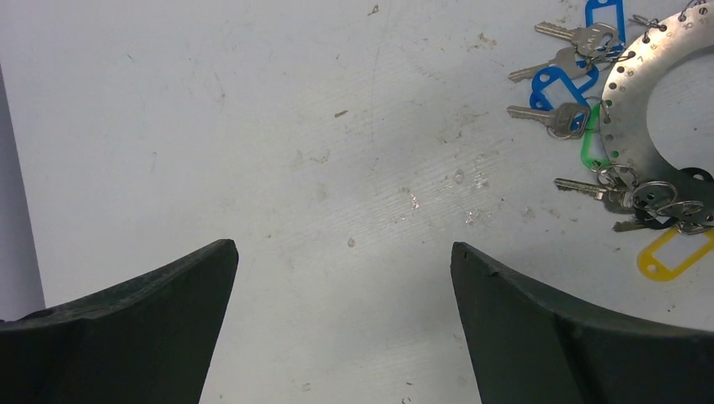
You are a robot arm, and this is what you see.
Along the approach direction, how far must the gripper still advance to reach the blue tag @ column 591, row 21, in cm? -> 18.5 cm
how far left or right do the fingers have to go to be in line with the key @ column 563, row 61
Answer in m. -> right by 0.154 m
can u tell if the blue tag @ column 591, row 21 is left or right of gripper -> right
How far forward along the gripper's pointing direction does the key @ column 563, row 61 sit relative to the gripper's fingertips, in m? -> 0.166 m
